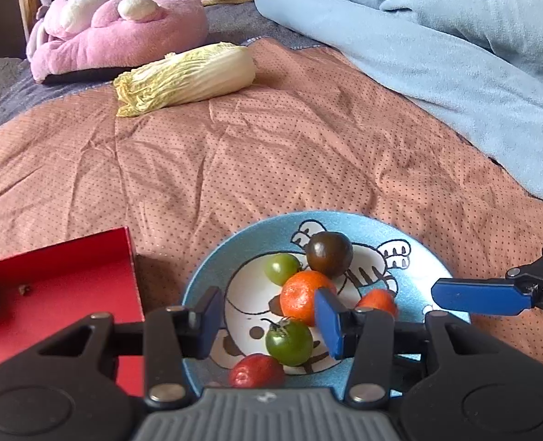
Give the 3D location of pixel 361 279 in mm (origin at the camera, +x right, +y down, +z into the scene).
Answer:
(73, 48, 271)

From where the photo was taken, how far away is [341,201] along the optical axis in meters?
0.317

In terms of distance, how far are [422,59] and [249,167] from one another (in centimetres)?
30.3

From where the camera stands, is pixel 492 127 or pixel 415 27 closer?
pixel 492 127

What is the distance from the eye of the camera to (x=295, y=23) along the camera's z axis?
64.6 cm

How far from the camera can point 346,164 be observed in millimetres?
361

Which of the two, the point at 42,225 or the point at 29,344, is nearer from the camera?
the point at 29,344

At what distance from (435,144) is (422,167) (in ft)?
0.229

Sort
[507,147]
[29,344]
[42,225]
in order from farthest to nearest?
[507,147] → [42,225] → [29,344]

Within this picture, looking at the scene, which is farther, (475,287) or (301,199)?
(301,199)

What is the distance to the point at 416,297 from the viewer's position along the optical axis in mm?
249

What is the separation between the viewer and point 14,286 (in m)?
0.238

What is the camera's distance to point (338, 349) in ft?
0.339

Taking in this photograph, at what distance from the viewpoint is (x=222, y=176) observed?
35.1cm

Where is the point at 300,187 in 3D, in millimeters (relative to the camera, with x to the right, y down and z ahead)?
(28, -33, 333)

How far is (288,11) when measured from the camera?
659 millimetres

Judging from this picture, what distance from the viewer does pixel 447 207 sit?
11.90 inches

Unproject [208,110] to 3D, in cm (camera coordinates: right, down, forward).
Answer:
(-8.6, -15.0, 44.3)

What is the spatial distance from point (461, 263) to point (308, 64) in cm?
37.5

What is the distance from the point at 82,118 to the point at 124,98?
7.2cm

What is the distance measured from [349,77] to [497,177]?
0.267 meters

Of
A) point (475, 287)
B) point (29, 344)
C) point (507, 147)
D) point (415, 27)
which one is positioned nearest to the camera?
point (475, 287)

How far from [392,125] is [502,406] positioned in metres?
0.425
